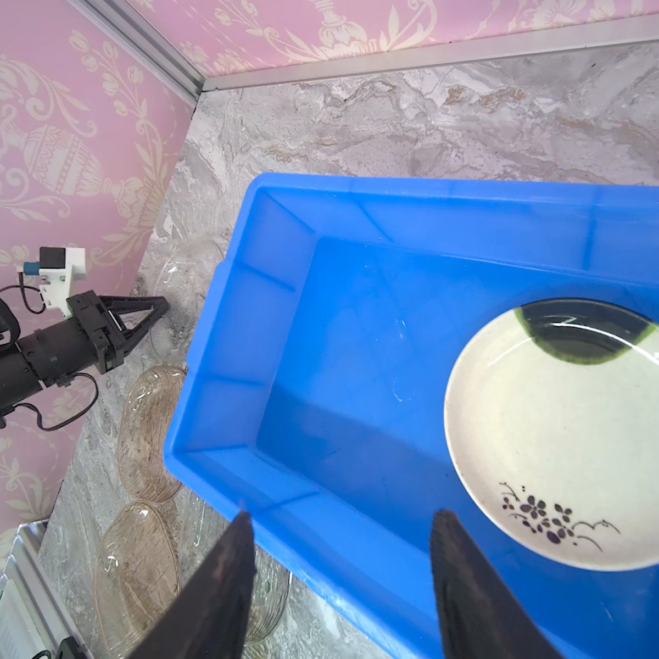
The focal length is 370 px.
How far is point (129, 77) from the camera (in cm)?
56.3
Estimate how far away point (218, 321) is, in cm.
31.2
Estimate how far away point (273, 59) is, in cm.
51.3
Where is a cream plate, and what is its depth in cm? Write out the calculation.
Position in the image: (592, 434)
Endpoints: (532, 550), (647, 319)
Size in the image = √((647 - 532)² + (550 - 319)²) = 258 px
Physical size ≈ 14.8 cm
Distance from the camera = focal length × physical size / size in the image = 370 × 14.8 / 258 = 21.2 cm
